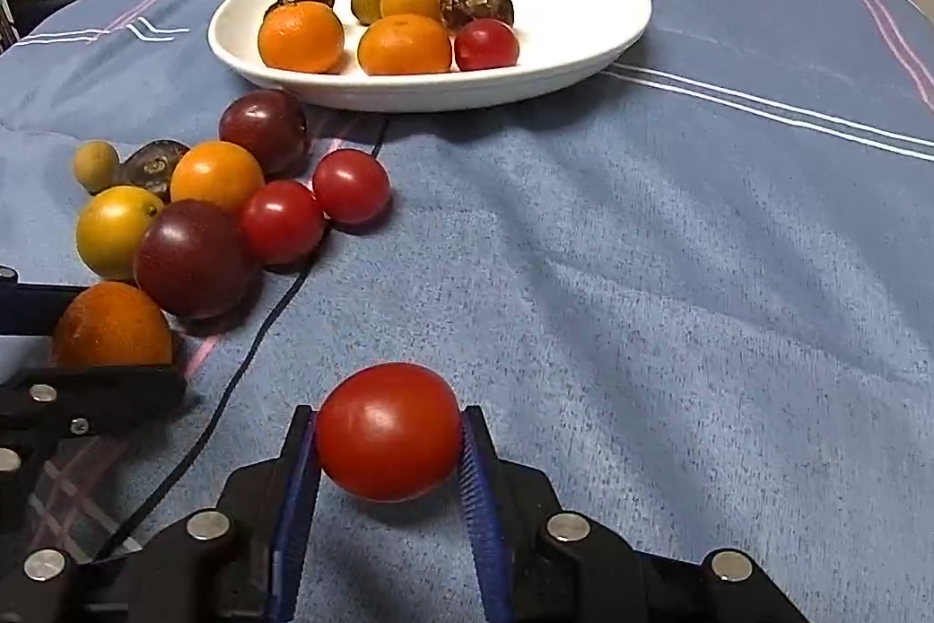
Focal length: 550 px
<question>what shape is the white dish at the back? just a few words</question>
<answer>oval with a raised rim</answer>
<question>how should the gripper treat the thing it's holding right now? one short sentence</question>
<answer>hold it gently so the soft red fruit doesn't get squashed.</answer>
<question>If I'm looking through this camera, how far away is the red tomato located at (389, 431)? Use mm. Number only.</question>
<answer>101</answer>
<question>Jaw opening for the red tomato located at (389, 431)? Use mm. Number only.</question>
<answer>29</answer>
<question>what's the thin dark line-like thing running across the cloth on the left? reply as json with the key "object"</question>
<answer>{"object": "black cord"}</answer>
